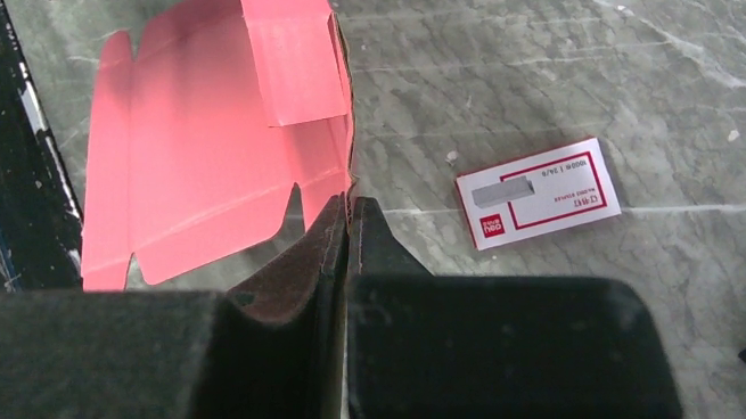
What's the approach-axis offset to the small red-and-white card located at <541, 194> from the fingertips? 0.051 m
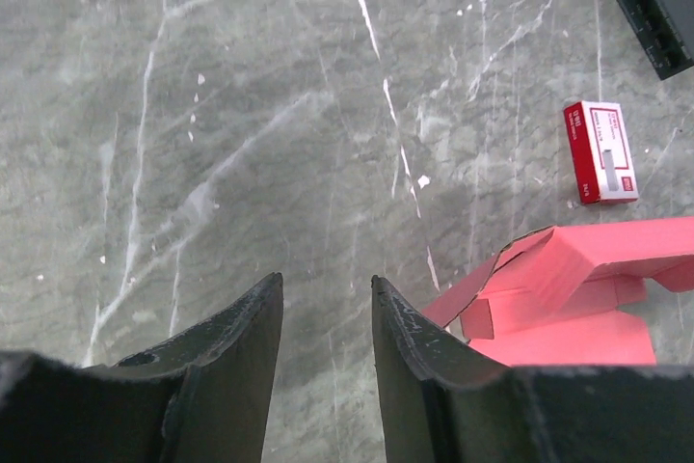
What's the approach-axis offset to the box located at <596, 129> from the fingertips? 0.148 m
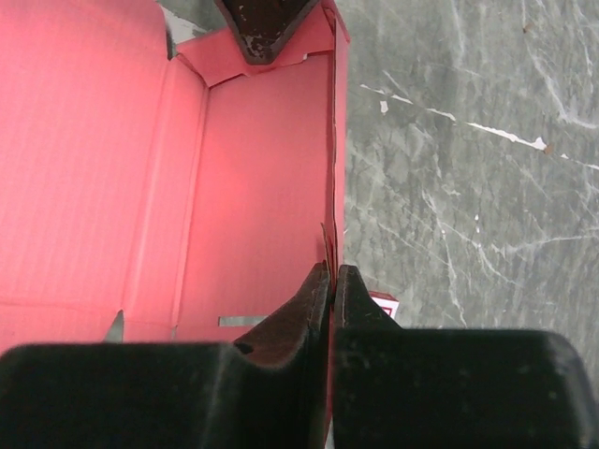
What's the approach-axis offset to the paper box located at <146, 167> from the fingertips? 0.055 m
